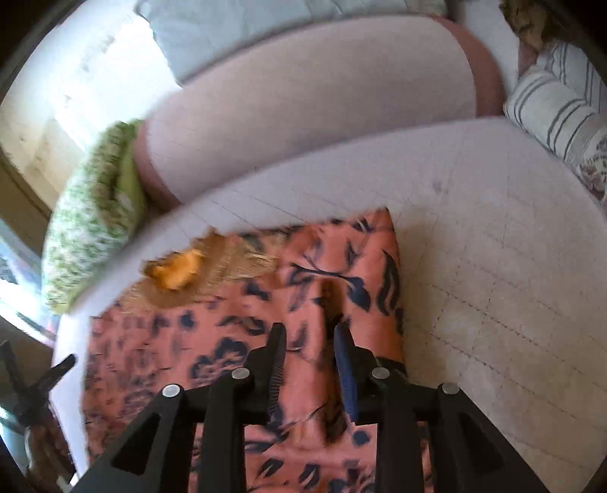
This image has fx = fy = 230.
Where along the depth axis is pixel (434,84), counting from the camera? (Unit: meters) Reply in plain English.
Roughly 0.264 meters.
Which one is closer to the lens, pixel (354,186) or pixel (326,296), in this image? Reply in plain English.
Pixel (326,296) is nearer.
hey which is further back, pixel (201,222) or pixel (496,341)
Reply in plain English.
My answer is pixel (201,222).
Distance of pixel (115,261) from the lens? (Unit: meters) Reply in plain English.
Approximately 0.434 meters.
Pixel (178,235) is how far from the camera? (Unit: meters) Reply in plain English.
0.379 meters or so.
